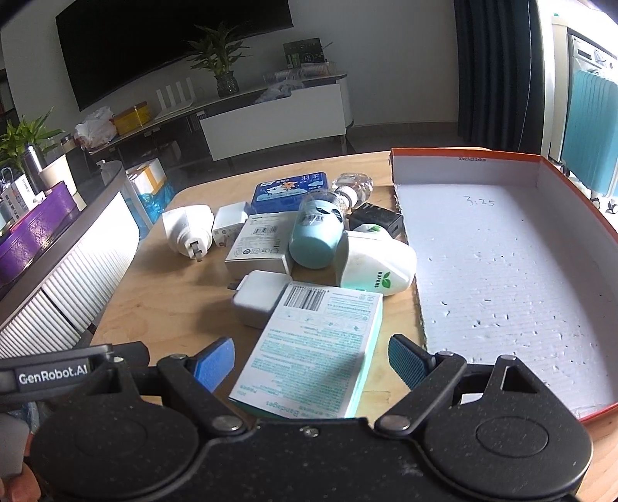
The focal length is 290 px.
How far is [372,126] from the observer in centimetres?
149.2

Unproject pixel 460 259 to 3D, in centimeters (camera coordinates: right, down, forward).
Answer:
(13.4, -1.1, 23.7)

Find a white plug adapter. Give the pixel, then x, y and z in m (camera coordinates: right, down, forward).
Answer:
[185, 229], at (-0.131, -0.044, 0.281)

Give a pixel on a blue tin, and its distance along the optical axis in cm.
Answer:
(289,190), 31.9 cm

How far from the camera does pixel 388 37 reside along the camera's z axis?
110.0 centimetres

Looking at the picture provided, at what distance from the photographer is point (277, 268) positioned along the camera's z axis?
0.251m

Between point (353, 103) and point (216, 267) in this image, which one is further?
point (353, 103)

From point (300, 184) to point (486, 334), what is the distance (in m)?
0.249

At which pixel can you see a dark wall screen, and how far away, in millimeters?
[165, 46], 1021 millimeters

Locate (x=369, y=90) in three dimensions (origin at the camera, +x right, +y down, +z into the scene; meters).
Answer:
(0.322, -0.993, 1.340)

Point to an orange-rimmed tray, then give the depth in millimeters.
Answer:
[502,270], 218 millimeters

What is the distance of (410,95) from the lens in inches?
52.87

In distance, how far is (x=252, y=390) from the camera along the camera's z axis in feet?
0.512

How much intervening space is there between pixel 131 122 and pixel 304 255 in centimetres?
155.9

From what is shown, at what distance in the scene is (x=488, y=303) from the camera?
0.650ft

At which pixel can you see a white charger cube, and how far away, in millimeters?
[257, 297], 212 millimeters

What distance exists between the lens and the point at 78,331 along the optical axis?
0.449 meters

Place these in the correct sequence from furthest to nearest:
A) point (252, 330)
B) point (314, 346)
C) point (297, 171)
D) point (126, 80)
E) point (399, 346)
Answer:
point (126, 80) → point (297, 171) → point (252, 330) → point (314, 346) → point (399, 346)

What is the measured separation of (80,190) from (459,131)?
1.758m

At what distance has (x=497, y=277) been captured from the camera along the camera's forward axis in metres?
0.215

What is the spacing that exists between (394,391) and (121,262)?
2.106 ft

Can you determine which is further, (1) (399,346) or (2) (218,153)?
(2) (218,153)

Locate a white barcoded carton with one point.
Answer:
(259, 247)
